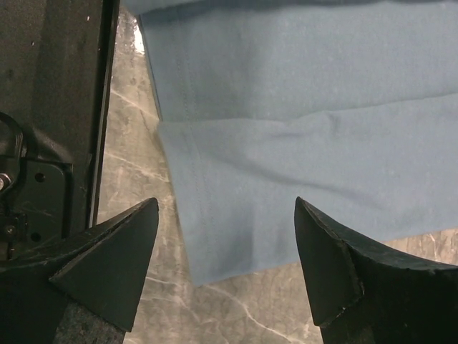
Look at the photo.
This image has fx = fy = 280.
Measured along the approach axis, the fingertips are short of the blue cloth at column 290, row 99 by 8 cm.
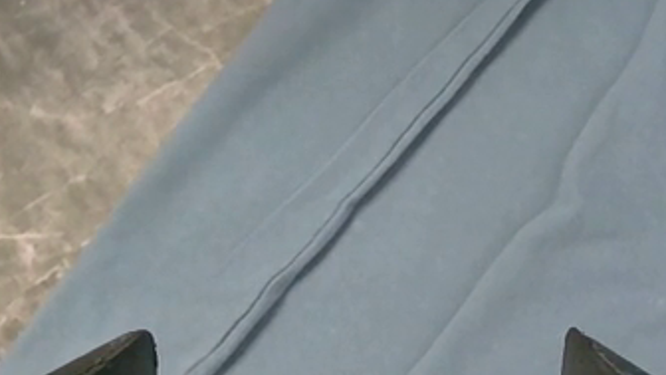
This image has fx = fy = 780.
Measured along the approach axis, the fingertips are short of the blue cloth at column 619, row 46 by 20 cm.
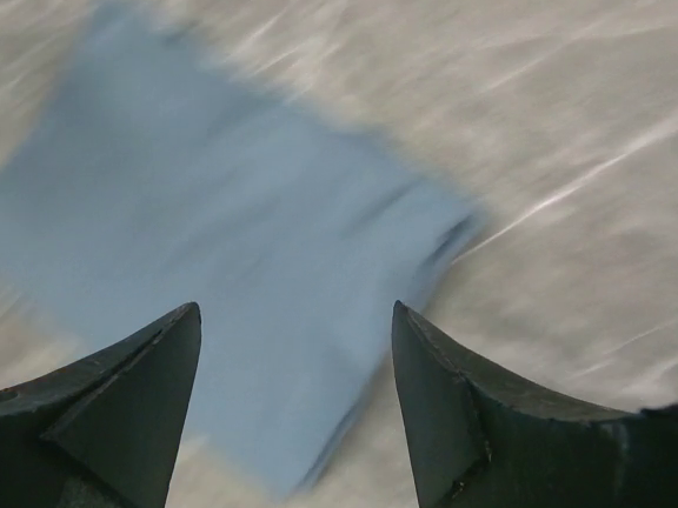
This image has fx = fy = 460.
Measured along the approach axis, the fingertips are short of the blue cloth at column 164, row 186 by 16 cm.
